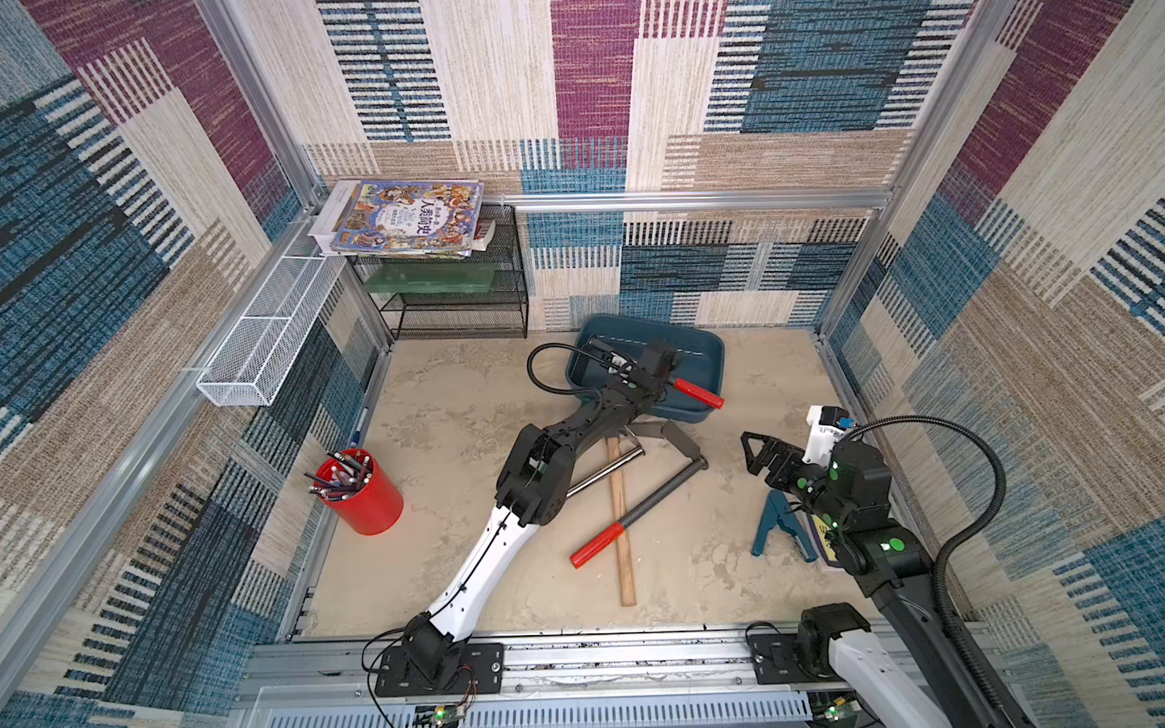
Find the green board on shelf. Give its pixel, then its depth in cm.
(391, 276), 101.2 cm
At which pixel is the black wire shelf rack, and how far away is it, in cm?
(493, 314), 121.6 cm
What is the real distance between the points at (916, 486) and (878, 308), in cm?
39.6
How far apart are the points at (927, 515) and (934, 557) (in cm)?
7.9
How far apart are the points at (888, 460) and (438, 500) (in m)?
0.985
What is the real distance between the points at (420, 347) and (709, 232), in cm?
78.8
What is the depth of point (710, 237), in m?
1.070
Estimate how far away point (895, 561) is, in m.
0.524
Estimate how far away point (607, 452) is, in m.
0.988
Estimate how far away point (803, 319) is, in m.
1.256
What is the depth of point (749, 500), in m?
0.935
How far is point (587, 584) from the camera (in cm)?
83.5
